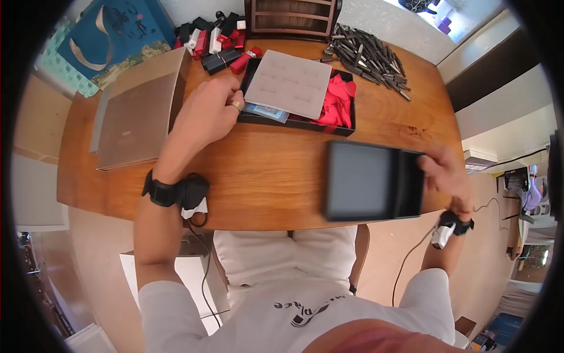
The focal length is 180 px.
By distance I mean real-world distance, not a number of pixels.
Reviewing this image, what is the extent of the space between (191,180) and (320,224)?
21.2cm

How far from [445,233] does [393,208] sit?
13.1cm

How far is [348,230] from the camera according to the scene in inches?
19.39

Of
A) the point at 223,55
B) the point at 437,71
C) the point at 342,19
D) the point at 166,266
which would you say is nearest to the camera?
the point at 166,266

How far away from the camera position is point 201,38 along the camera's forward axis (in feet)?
0.898

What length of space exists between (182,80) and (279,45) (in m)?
0.233

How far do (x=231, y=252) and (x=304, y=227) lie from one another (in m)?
0.271

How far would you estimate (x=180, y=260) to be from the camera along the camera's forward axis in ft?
1.391

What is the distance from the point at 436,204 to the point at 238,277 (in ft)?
1.704

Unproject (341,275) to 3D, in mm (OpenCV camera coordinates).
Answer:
(149, 278, 435)

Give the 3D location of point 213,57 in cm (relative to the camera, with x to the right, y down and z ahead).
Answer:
(-15.6, -24.8, 29.4)

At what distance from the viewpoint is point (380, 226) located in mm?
1012

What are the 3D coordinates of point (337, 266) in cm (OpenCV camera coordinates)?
(13.6, 24.9, 43.8)

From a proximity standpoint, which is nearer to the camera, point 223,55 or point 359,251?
point 223,55

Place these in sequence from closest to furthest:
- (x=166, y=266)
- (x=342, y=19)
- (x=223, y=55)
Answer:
(x=166, y=266) → (x=223, y=55) → (x=342, y=19)

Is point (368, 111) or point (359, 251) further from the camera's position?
point (359, 251)

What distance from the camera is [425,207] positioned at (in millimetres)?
274

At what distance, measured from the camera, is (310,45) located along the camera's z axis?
34.1 cm

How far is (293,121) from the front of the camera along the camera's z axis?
0.275 m

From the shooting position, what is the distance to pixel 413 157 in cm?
27.5

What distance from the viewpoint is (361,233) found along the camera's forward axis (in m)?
0.563

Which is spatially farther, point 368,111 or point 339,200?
point 368,111

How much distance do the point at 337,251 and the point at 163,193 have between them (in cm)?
43.4
